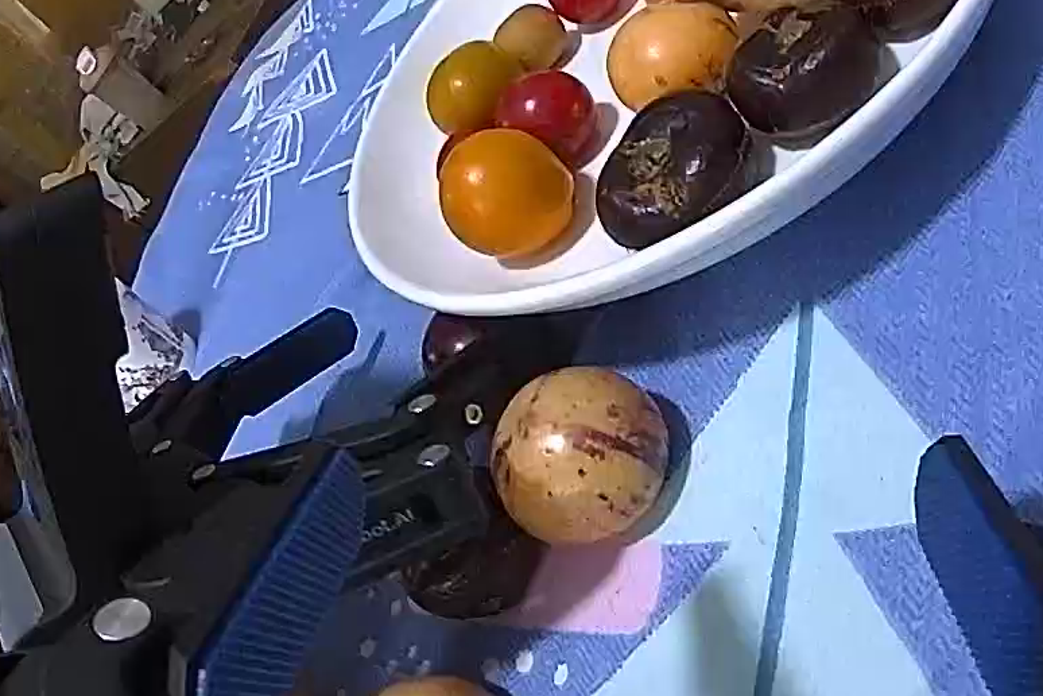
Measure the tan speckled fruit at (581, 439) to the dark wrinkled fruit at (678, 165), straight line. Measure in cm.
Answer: Just about 7 cm.
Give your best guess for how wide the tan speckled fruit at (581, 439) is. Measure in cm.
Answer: I'd estimate 4 cm.
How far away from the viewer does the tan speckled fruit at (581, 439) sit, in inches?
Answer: 7 in or so.
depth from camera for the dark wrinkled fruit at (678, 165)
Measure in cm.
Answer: Maybe 20 cm.
